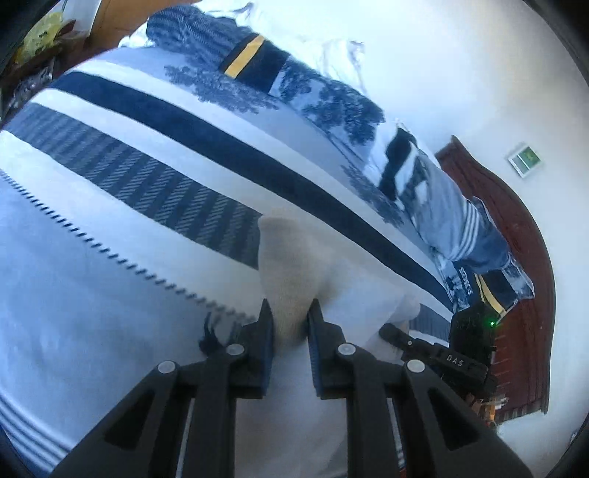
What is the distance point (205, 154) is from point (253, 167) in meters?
0.10

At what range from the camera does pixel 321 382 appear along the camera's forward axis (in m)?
0.07

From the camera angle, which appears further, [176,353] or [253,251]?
[253,251]

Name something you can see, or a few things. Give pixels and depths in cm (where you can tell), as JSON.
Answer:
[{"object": "dark wooden headboard", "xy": [515, 235]}, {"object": "small beige garment", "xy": [290, 265], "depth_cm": 13.5}]

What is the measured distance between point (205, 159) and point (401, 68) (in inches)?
65.24

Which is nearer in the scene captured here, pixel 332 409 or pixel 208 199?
pixel 332 409

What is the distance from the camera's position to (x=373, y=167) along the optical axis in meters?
0.74

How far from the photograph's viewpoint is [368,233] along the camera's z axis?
0.56 m

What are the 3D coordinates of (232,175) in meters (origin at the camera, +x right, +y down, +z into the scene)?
(-0.101, -0.124, 0.371)

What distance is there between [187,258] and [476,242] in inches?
36.48

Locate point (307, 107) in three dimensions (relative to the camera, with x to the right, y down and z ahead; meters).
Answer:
(0.054, -0.446, 0.631)

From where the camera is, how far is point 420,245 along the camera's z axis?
2.594 feet

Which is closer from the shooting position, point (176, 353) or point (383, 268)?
point (176, 353)

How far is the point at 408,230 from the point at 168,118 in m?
0.82

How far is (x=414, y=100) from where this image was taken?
1.30 meters

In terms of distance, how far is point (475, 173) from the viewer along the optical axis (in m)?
1.28

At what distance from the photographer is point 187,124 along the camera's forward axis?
1.180 feet

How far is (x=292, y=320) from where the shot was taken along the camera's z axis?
11.8cm
